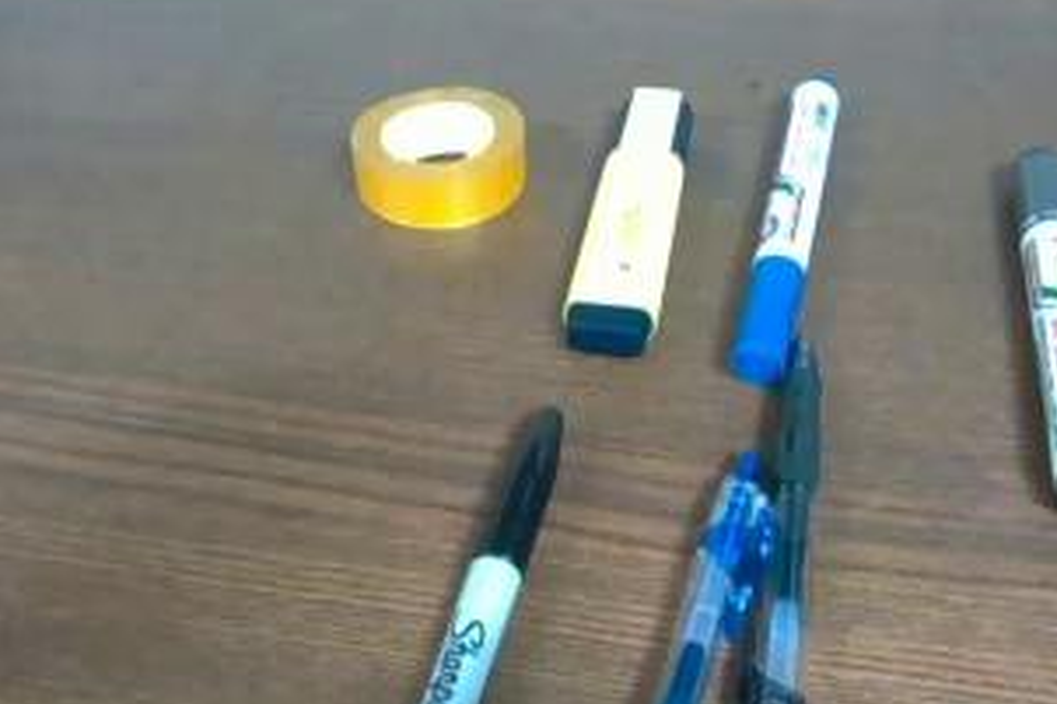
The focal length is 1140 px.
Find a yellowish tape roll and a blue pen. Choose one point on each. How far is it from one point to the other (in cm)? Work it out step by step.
Yellowish tape roll: pixel (435, 134), depth ≈ 37.6 cm
Blue pen: pixel (736, 537), depth ≈ 26.3 cm
Offset across the image ≈ 14.1 cm
Depth offset = 37.6 - 26.3 = 11.3 cm
Total distance = √(offset across the image² + depth offset²) = √(14.1² + 11.3²) = 18.1 cm
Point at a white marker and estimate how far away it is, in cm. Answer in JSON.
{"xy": [495, 569], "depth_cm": 25.7}
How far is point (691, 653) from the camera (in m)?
0.246
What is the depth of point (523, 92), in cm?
41.5
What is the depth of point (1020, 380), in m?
0.305
